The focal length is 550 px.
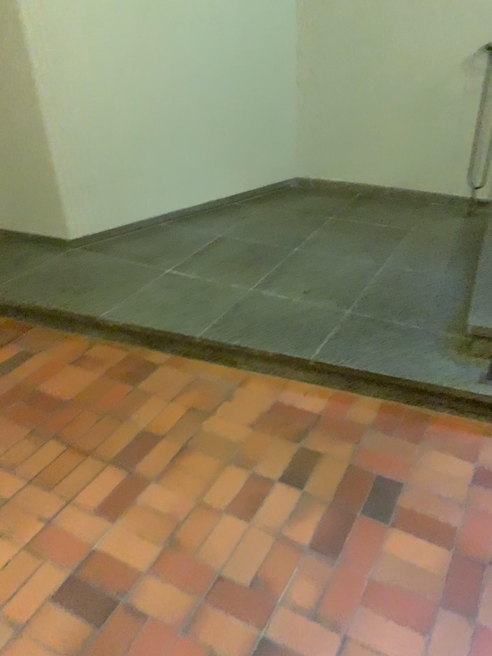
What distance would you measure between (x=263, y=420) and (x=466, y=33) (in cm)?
278

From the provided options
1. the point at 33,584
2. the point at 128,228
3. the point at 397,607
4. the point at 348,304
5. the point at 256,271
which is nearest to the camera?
the point at 397,607

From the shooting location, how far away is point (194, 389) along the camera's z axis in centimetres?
245

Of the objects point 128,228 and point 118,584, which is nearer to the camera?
point 118,584

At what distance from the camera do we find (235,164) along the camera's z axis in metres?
4.03

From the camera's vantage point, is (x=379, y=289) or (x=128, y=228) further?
(x=128, y=228)

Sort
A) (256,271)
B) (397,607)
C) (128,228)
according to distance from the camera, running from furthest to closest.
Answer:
(128,228) > (256,271) > (397,607)

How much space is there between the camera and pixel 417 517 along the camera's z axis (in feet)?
5.95

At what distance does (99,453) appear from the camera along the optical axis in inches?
83.8

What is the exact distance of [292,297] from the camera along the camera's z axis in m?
2.81

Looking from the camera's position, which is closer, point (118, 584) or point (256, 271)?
point (118, 584)

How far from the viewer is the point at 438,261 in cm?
312

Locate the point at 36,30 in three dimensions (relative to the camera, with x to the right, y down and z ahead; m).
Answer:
(-1.09, -1.51, 2.85)

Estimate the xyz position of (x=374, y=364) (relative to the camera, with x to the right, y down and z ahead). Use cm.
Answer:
(55, 18, 231)

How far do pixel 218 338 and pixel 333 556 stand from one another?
1129 mm

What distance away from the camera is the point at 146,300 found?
2840 mm

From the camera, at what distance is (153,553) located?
5.69ft

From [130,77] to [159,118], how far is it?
1.01 feet

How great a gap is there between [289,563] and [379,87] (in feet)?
10.6

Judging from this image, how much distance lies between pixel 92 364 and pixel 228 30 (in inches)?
93.7

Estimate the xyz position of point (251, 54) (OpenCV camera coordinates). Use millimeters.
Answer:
(43, -1827, 3738)

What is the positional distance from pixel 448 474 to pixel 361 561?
51 cm

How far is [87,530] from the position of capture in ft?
5.97
